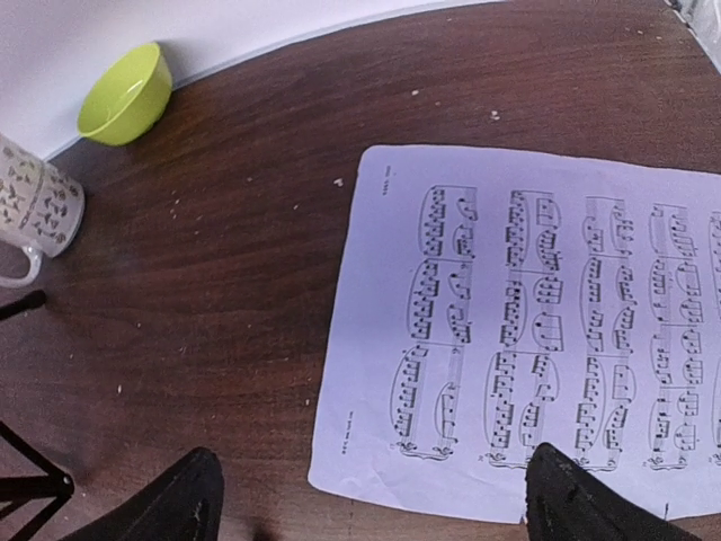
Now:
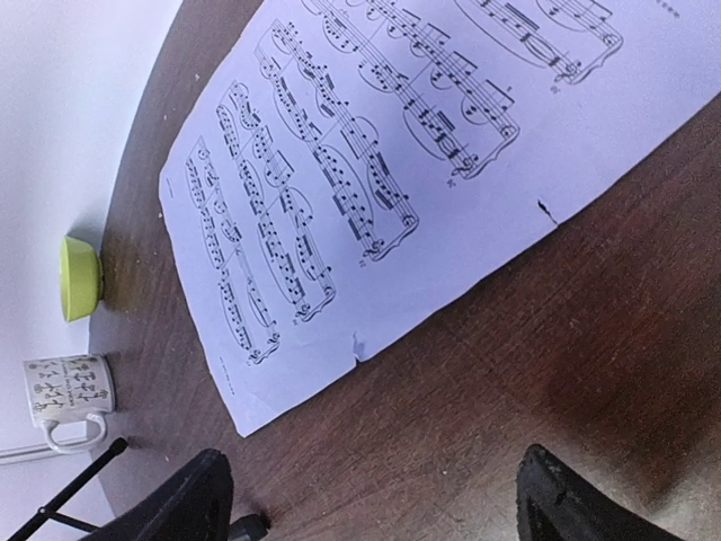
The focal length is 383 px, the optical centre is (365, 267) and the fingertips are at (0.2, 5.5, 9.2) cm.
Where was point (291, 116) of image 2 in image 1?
[589, 306]
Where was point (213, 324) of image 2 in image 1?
[367, 379]
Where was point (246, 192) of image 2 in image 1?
[504, 312]
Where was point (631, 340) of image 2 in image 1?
out of view
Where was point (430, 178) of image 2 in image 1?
[638, 452]
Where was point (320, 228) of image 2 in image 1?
[554, 412]
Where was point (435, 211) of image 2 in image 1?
[627, 471]
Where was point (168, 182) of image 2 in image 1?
[388, 171]
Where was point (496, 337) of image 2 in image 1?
out of view
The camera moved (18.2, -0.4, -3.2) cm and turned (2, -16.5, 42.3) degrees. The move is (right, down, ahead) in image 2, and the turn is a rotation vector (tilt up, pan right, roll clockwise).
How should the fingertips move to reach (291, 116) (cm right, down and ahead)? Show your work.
In image 1: (589, 306)
Lens distortion: too large to triangulate
Depth by eye ≈ 17.3 cm
Right of the camera ≈ -3.6 cm
Down from the camera ≈ -7.3 cm
Offset = (right, down, depth) - fingertips = (-3.6, -7.3, 17.3) - (0.2, 5.5, 9.2) = (-3.8, -12.8, 8.1) cm
Would closing now pinch that exact spot? no
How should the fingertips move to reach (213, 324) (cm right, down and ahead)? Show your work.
In image 1: (367, 379)
Lens distortion: small
Without the rotation = (367, 379) rotated by (-2, 16.5, -42.3) degrees = (559, 327)
Disparity in x = 559 - 213 = 346 px
Pixels from centre = 559 - 365 = 194 px
Depth = (focal length × move right - pixels from centre × move ahead) / disparity = (383 × 18.2 - 194 × (-3.2)) / 346 = (6970.6 - (-620.8)) / 346 = 7591.4 / 346 = 21.9 cm
Right of the camera ≈ -9.3 cm
Down from the camera ≈ 3.4 cm
Offset = (right, down, depth) - fingertips = (-9.3, 3.4, 21.9) - (0.2, 5.5, 9.2) = (-9.5, -2.1, 12.7) cm
Would closing now pinch that exact spot? no
